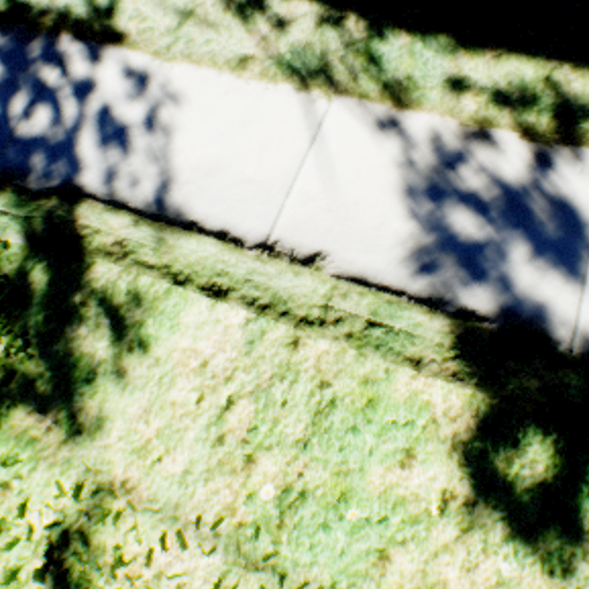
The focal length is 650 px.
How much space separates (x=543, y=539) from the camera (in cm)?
327

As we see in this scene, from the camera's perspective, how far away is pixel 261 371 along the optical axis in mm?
3847

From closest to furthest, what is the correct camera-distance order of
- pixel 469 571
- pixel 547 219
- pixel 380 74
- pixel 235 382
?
pixel 469 571, pixel 547 219, pixel 235 382, pixel 380 74

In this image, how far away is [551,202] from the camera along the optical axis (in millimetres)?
3602

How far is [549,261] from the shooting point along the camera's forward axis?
3.51 meters

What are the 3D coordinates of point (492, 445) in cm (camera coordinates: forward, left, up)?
(343, -100, -71)

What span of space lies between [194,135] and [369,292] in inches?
65.3

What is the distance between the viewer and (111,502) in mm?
3849

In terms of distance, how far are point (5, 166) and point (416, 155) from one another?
2900 mm

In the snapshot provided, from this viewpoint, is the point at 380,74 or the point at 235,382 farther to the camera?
the point at 380,74

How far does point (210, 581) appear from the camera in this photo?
3.60 m

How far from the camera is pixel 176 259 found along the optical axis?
162 inches

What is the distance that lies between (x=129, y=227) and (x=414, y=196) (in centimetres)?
182

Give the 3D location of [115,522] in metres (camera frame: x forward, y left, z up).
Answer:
(3.78, 0.91, -1.12)

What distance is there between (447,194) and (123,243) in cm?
206

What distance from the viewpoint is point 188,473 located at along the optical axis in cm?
379

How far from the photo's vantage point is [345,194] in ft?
12.9

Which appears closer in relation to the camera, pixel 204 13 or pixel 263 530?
pixel 263 530

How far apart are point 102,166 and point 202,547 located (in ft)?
7.94

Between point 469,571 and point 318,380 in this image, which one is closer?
point 469,571

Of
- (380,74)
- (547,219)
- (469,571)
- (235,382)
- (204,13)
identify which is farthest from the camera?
(204,13)

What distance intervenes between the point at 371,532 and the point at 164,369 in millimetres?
1444

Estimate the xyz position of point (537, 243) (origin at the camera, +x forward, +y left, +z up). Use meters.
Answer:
(3.56, -1.35, 0.30)
